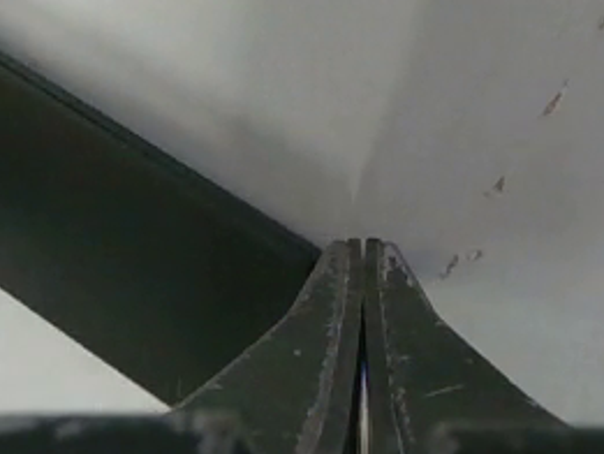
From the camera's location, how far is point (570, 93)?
0.136m

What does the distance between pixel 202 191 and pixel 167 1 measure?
35 millimetres

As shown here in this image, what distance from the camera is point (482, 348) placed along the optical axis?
15.3 centimetres

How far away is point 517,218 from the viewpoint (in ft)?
0.476

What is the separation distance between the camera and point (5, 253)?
0.582 ft

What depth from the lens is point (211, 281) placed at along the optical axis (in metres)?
0.159

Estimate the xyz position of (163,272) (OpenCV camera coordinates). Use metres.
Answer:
(-0.024, 0.008, 0.163)

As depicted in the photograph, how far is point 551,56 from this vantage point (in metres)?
0.136

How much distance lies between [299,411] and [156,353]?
0.090 metres

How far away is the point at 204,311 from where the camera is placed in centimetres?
16.1

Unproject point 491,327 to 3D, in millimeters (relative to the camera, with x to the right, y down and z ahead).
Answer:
(32, 17, 152)

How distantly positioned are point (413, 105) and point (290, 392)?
0.239 feet

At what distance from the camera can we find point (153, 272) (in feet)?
0.537

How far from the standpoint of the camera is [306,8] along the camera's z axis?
0.496 ft

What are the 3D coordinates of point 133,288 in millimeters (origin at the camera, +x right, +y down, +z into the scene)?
(-30, 11, 166)

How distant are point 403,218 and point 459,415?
0.247 feet

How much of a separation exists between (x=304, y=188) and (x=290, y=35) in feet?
0.088
